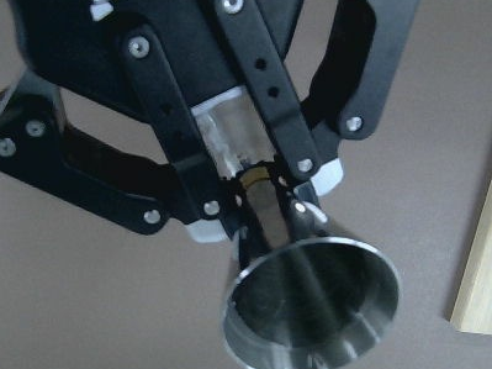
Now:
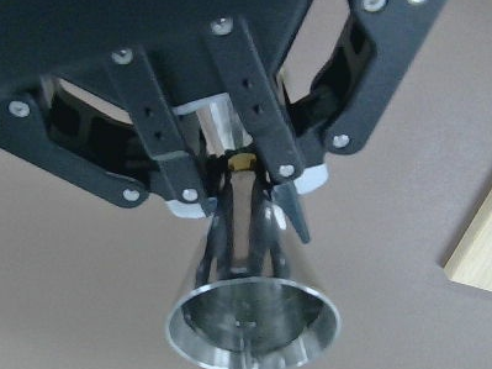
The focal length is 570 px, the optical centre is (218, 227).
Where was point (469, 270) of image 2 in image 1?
[475, 317]
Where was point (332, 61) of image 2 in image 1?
[327, 57]
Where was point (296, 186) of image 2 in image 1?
[314, 187]
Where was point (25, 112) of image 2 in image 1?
[41, 132]
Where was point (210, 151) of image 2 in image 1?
[220, 173]
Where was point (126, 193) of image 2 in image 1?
[147, 215]
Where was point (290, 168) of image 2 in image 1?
[308, 162]
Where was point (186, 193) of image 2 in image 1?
[207, 207]
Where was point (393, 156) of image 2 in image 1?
[376, 213]
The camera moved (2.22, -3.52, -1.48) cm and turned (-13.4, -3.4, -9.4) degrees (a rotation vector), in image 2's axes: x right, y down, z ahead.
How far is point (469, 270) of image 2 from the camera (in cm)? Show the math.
Match in image 1: (475, 317)
Lens distortion: small
Corrected for the turn = (475, 317) rotated by (13.4, 3.4, 9.4) degrees = (504, 228)
Shift in y = 228 - 270 = -42 px
Pixels from centre = 228 - 227 = 1 px
Depth = (focal length * move down - pixels from centre * move ahead) / shift = (570 * (-3.52) - 1 * (-1.48)) / (-42) = (-2006.4 - (-1.48)) / (-42) = -2004.92 / (-42) = 47.7 cm
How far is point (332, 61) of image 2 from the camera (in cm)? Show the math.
Match in image 1: (327, 57)
Lens distortion: small
Corrected for the turn = (327, 57) rotated by (13.4, 3.4, 9.4) degrees = (417, -79)
Shift in y = -79 - 61 = -140 px
Pixels from centre = -79 - 227 = -306 px
Depth = (focal length * move down - pixels from centre * move ahead) / shift = (570 * (-3.52) - (-306) * (-1.48)) / (-140) = (-2006.4 - 452.88) / (-140) = -2459.28 / (-140) = 17.6 cm
